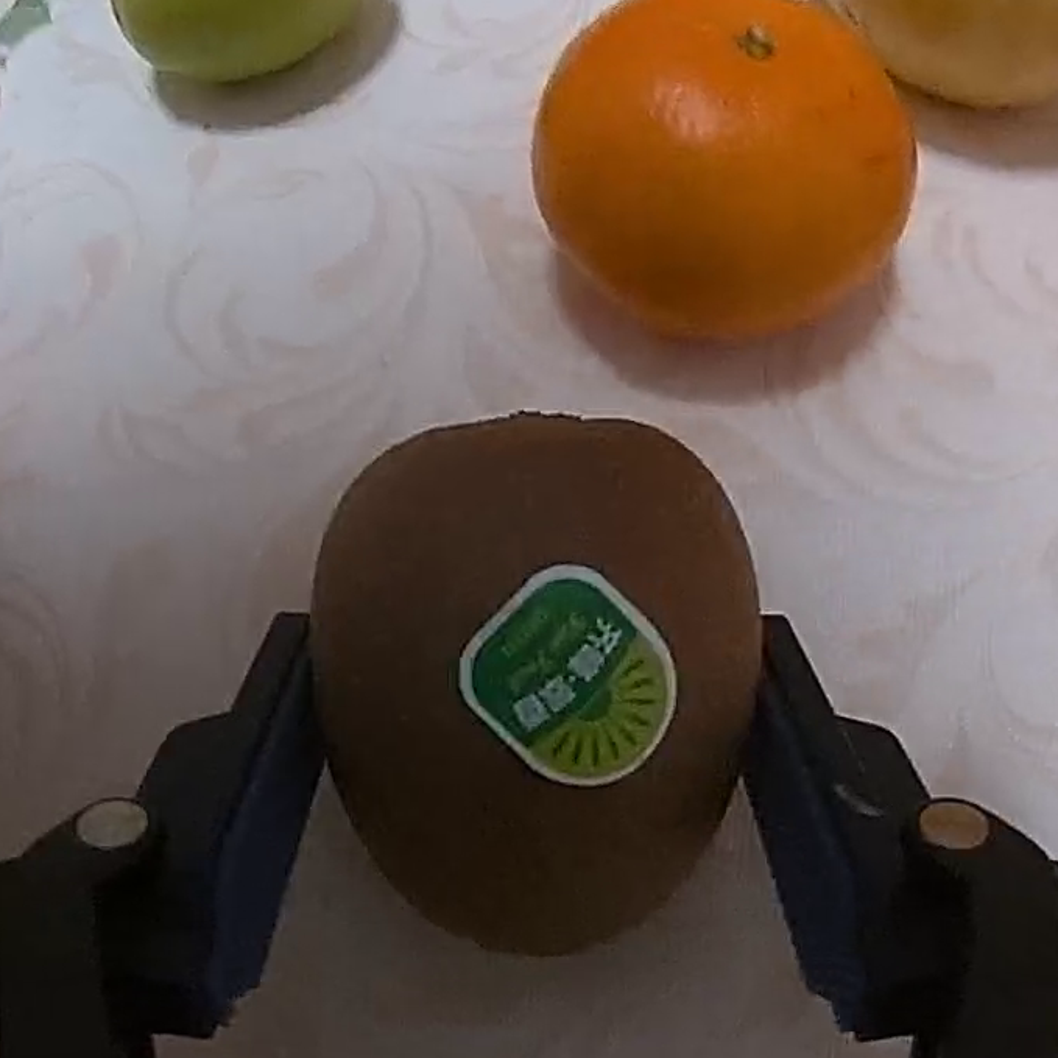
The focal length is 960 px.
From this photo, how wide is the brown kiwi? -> about 1.9in
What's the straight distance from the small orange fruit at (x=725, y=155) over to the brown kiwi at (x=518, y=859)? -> about 3.5in
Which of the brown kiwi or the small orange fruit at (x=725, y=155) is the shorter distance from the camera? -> the brown kiwi
